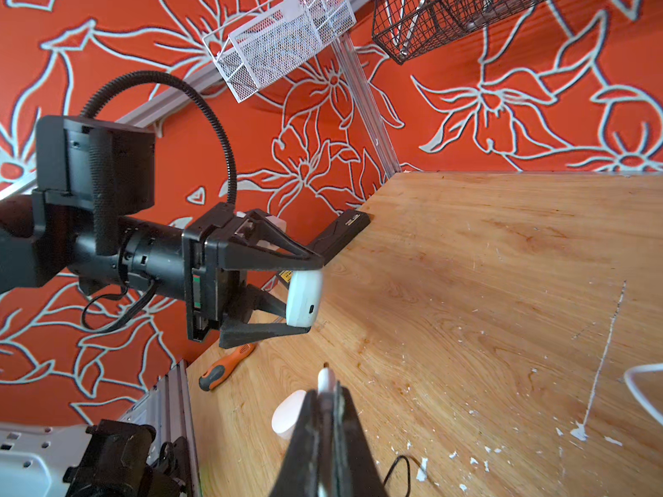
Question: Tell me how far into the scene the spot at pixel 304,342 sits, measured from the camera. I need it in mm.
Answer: 506 mm

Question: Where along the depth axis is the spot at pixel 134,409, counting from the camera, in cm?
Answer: 60.9 cm

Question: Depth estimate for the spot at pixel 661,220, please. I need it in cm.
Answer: 35.2 cm

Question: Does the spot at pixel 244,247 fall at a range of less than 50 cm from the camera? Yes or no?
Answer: yes

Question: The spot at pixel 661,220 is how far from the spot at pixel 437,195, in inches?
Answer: 13.5 in

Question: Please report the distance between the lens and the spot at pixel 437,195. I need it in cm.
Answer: 64.1 cm

